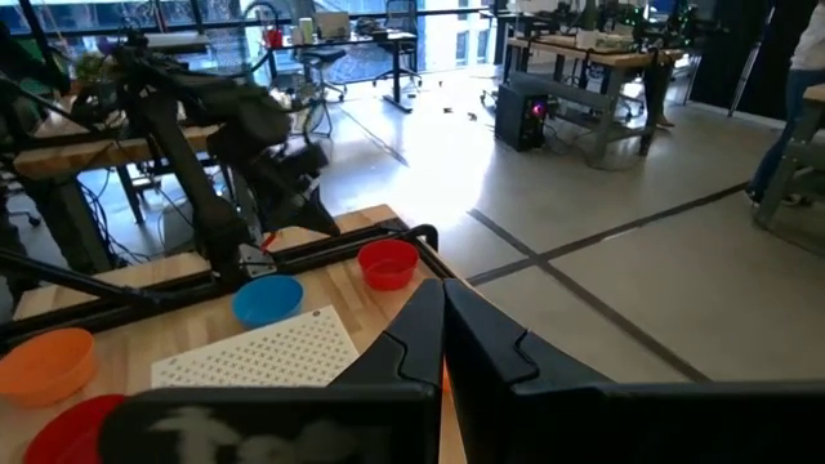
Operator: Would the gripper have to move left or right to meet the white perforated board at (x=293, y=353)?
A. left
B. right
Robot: A
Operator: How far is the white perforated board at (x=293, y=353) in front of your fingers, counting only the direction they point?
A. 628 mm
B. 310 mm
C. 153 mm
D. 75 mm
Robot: B
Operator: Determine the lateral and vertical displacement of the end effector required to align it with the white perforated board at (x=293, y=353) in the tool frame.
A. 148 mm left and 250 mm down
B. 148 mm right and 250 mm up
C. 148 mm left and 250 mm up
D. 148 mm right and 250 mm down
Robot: A
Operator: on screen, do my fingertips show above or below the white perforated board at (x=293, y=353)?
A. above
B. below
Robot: A
